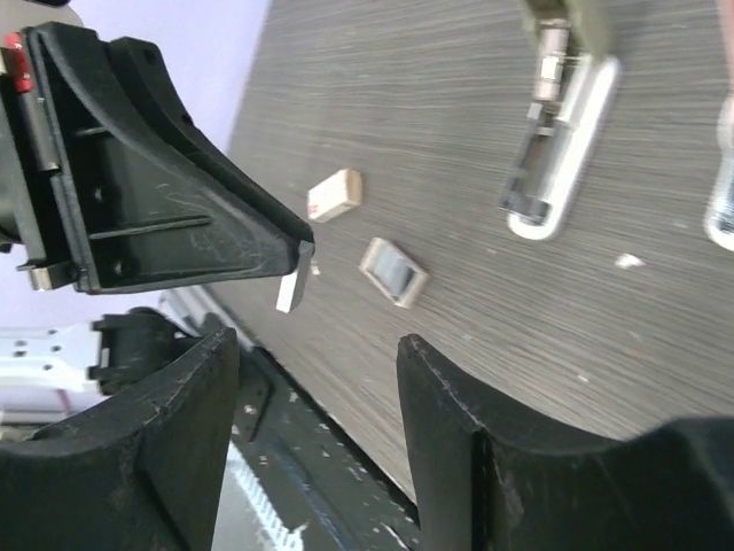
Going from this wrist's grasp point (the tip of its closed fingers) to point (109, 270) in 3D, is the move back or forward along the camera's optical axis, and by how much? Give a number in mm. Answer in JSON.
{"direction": "forward", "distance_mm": 39}

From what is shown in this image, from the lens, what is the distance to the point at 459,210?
35.0 centimetres

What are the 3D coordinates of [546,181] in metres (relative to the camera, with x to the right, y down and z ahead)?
(0.099, -0.052, 0.283)

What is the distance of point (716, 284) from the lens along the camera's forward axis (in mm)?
228

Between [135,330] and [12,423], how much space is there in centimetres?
35.6

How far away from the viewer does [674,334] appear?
236mm

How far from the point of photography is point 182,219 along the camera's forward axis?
18.5cm

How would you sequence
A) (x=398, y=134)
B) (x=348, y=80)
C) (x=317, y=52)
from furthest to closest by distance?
(x=317, y=52)
(x=348, y=80)
(x=398, y=134)

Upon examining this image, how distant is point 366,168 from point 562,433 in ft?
1.263

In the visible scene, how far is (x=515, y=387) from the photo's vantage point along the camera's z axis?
0.292m

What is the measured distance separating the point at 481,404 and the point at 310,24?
586mm

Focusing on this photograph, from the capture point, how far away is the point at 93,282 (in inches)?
7.29

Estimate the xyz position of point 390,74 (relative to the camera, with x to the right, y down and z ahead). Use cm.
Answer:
(2.0, -17.6, 43.7)

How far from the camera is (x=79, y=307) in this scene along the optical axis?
0.732 meters

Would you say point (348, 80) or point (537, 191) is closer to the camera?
point (537, 191)

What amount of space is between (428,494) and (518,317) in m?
0.210

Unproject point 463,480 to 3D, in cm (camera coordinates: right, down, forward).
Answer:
(1.5, 3.2, 7.9)

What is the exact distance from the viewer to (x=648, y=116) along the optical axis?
0.867 feet

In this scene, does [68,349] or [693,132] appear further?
[68,349]

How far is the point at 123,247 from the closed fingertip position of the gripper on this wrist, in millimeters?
99

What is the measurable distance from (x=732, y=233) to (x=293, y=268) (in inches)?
7.28

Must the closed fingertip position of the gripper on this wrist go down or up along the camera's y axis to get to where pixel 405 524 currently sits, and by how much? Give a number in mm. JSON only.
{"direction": "down", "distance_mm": 147}

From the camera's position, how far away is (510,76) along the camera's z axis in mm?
337

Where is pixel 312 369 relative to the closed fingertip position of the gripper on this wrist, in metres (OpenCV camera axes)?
(-0.035, 0.064, 0.296)

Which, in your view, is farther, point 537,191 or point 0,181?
point 537,191

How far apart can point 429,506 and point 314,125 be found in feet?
1.550

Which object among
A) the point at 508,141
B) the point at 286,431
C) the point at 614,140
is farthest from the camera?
the point at 286,431
